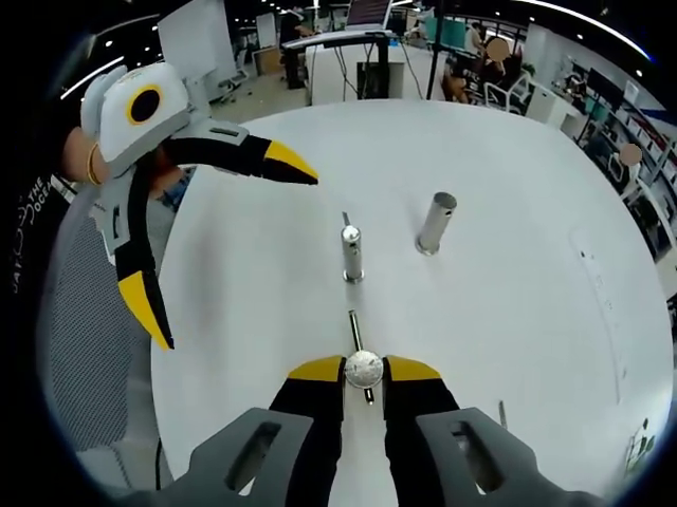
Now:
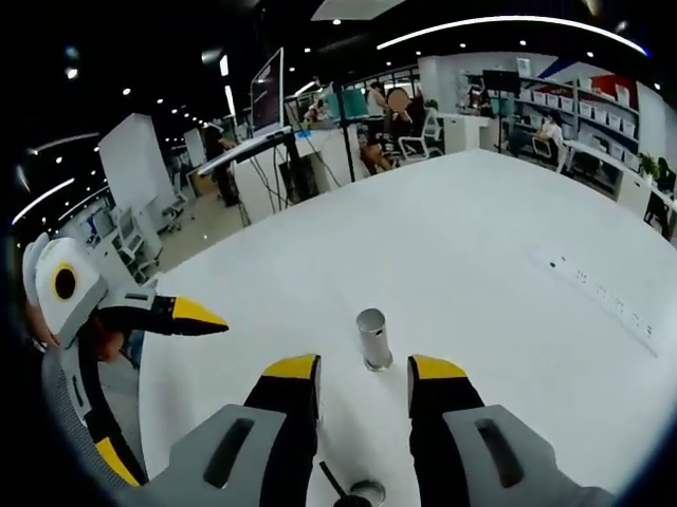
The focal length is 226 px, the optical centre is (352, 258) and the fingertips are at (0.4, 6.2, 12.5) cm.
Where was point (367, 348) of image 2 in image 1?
[427, 227]
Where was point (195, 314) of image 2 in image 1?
[289, 159]
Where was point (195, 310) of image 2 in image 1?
[289, 155]
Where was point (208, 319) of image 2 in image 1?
[301, 168]
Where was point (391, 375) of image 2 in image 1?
[434, 263]
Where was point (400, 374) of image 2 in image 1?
[442, 266]
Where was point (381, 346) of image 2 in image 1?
[440, 230]
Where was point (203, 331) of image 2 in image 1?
[289, 179]
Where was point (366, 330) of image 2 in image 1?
[440, 206]
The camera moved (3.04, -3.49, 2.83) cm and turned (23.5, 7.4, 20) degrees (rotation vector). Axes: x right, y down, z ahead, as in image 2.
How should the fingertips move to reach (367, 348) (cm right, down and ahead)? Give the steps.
Same point in image 1: (427, 227)
Lens distortion: too large to triangulate
Depth by eye ≈ 15.6 cm
Right of the camera ≈ 1.1 cm
Down from the camera ≈ 6.6 cm
Offset = (right, down, depth) - fingertips = (1.1, 6.6, 15.6) - (0.4, 6.2, 12.5) = (0.7, 0.4, 3.1) cm
Between the fingers? no
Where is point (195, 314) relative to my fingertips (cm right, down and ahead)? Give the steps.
Same point in image 1: (289, 159)
Lens distortion: too large to triangulate
Depth by eye ≈ 13.8 cm
Right of the camera ≈ -12.0 cm
Down from the camera ≈ 4.3 cm
Offset = (right, down, depth) - fingertips = (-12.0, 4.3, 13.8) - (0.4, 6.2, 12.5) = (-12.4, -1.9, 1.3) cm
Between the fingers? no
